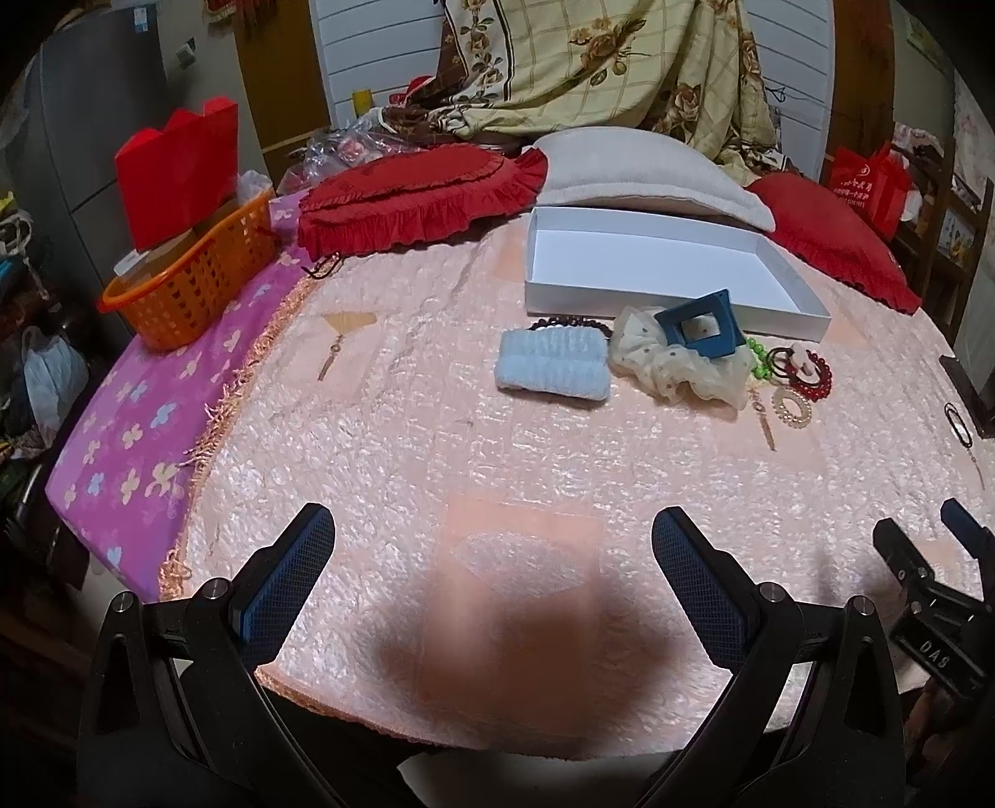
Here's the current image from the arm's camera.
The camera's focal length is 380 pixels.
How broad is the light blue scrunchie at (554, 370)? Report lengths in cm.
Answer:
about 5.0 centimeters
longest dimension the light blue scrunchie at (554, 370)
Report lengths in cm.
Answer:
about 7.8 centimeters
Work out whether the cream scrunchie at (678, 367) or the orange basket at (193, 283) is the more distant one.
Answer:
the orange basket
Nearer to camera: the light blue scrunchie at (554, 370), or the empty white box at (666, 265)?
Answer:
the light blue scrunchie
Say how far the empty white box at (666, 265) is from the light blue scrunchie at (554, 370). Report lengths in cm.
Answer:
about 25.6 centimeters
